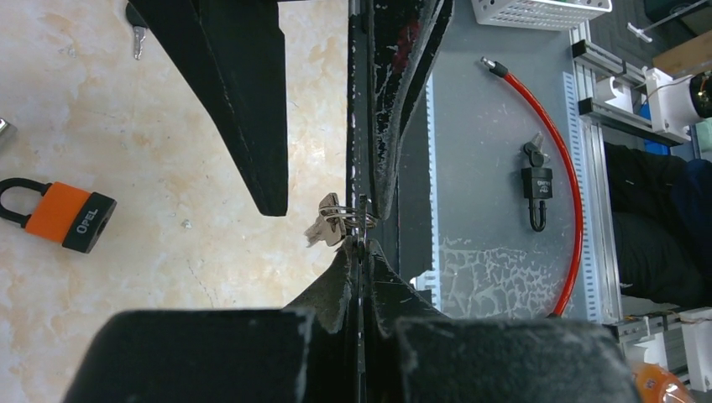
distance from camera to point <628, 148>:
38.3 inches.
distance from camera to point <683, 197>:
34.5 inches.
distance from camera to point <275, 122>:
4.8 inches.
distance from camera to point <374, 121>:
3.8 inches.
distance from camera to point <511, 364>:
1.2 inches.
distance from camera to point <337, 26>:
17.5 inches.
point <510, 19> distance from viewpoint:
23.5 inches.
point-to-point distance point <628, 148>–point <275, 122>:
44.9 inches.
